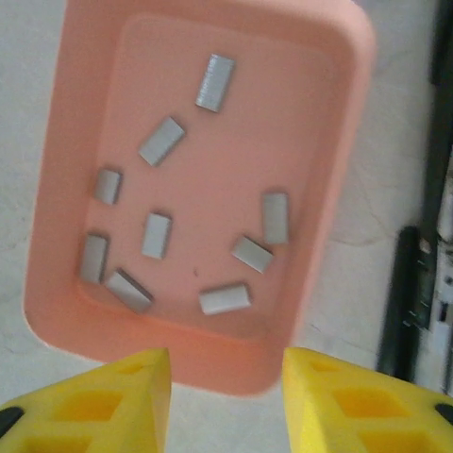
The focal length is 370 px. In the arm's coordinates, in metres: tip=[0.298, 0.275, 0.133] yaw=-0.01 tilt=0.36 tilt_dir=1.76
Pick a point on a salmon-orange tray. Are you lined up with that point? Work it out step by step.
Salmon-orange tray: at (336, 190)
Where the gripper would land: (239, 268)
Offset right in the picture ≈ 0.043 m
Offset up in the picture ≈ 0.043 m
Picture right, in the arm's axes = (cos(yaw), sin(yaw)) = (cos(-0.01), sin(-0.01)) = (1.000, -0.010)
Picture up, in the arm's axes = (-sin(yaw), cos(yaw)) = (0.010, 1.000)
Move = offset right × picture right + offset up × picture up = 0.043 × (1.000, -0.010) + 0.043 × (0.010, 1.000) = (0.043, 0.043) m
Goal = tip + move = (0.298, 0.275) + (0.043, 0.043) = (0.341, 0.318) m
Distance to move = √(0.043² + 0.043²) = 0.061 m
Lined up (within 0.02 m)? 0.061 ≥ 0.02, so no
